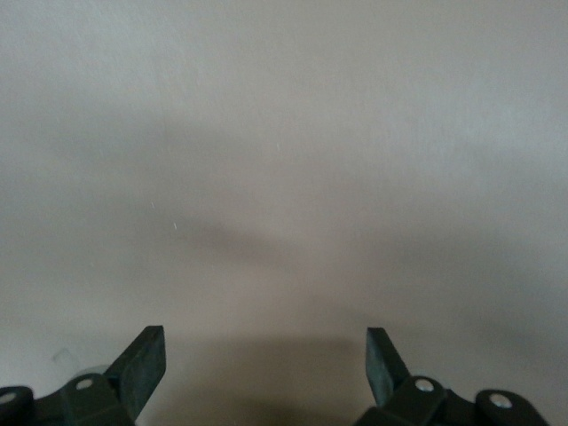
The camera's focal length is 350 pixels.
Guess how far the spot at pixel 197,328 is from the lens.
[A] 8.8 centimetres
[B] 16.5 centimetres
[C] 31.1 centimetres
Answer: C
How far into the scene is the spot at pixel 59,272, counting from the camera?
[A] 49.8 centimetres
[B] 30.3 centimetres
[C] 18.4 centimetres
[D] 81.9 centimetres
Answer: B
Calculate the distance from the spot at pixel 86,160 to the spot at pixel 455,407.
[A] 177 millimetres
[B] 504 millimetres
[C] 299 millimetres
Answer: C
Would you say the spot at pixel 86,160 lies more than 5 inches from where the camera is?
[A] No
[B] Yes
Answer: B
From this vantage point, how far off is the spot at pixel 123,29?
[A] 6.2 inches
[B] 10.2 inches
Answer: B
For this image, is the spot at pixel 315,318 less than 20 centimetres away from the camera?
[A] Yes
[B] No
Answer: B
